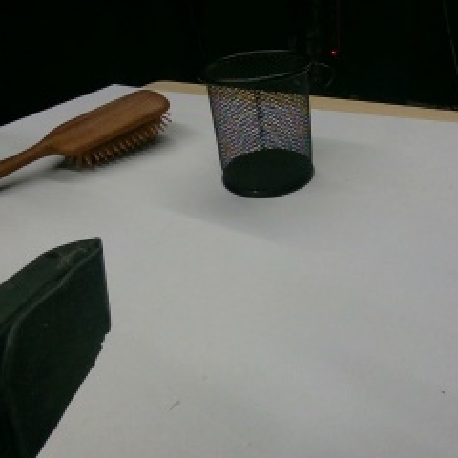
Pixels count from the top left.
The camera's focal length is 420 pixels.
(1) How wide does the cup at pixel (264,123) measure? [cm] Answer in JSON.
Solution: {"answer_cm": 7.6}
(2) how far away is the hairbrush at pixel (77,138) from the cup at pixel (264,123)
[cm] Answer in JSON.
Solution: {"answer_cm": 21.2}
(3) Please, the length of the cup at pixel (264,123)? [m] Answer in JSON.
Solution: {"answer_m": 0.125}
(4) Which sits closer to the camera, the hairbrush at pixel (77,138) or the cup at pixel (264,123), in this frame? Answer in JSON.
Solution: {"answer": "cup"}
